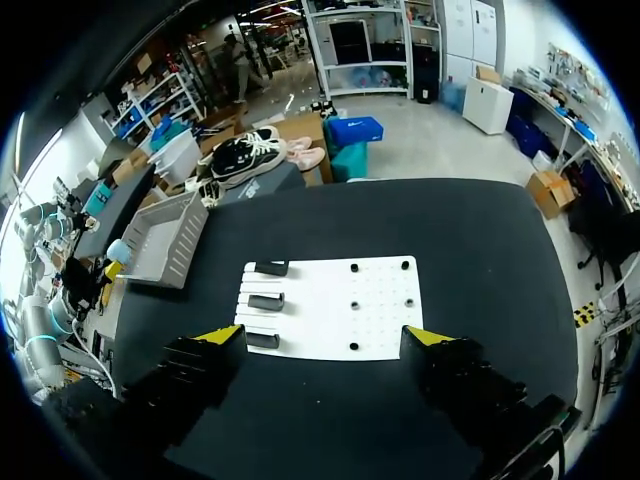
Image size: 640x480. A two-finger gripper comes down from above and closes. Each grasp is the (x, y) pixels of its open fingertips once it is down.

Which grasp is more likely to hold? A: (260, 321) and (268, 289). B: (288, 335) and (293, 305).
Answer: A

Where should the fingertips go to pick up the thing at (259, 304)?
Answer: [[269, 317], [272, 293]]

